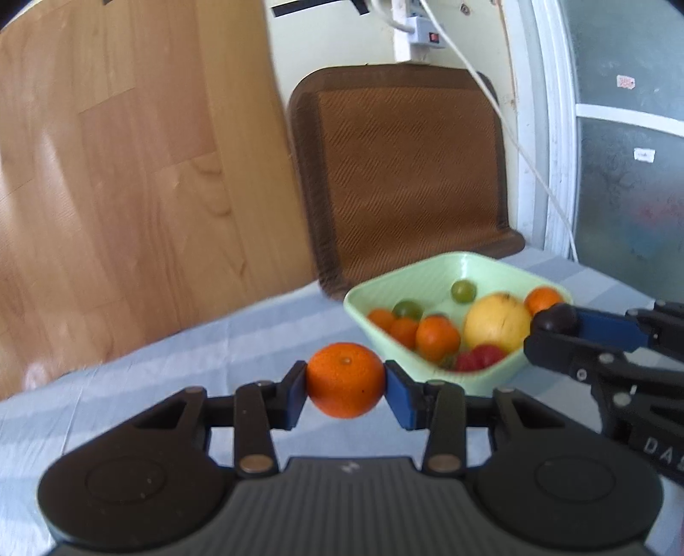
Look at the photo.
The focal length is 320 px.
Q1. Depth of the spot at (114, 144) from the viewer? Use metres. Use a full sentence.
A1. The spot at (114, 144) is at a depth of 0.284 m.

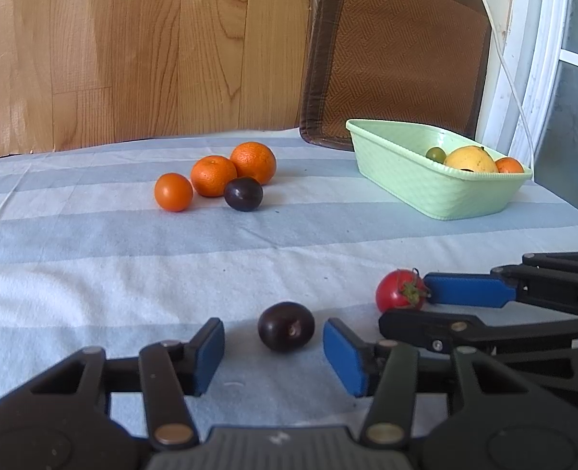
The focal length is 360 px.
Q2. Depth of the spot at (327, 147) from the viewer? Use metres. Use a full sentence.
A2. The spot at (327, 147) is at a depth of 0.497 m.

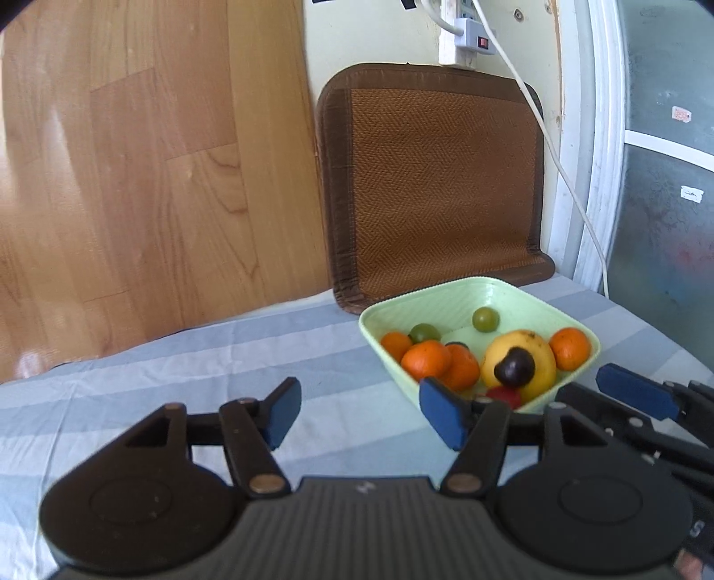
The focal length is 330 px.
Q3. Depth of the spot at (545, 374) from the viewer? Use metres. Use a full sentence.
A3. The spot at (545, 374) is at a depth of 0.222 m.

